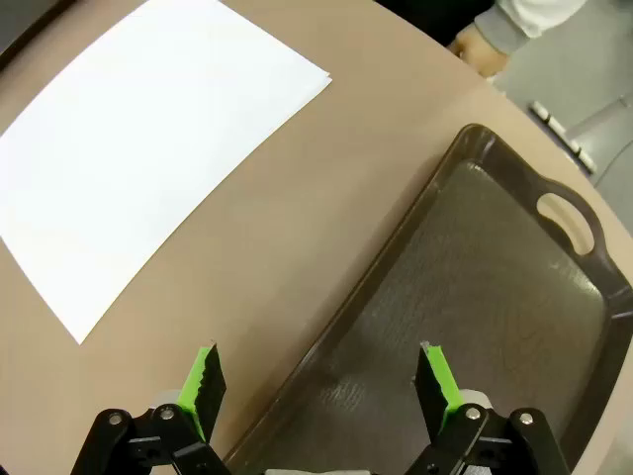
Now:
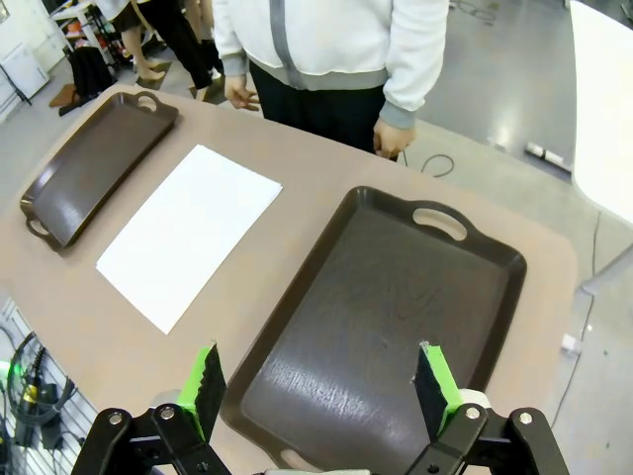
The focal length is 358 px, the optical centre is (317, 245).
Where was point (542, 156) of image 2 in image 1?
[547, 123]
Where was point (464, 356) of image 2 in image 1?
[552, 424]
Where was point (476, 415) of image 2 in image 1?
on the gripper
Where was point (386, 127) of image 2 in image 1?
[479, 40]
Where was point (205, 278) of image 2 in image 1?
[159, 235]
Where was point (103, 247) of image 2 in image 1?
out of view
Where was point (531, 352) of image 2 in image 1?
[603, 415]
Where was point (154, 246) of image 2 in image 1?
[69, 151]
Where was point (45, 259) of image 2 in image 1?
out of view
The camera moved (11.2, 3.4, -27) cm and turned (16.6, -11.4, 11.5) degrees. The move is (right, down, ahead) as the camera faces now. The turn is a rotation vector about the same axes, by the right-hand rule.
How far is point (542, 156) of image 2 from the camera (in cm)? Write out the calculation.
Match in image 1: (547, 123)
Lens distortion: too large to triangulate
Depth by eye ≈ 167.3 cm
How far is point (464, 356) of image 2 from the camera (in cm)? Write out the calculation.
Match in image 1: (552, 424)
Lens distortion: too large to triangulate
Depth by eye ≈ 42.5 cm
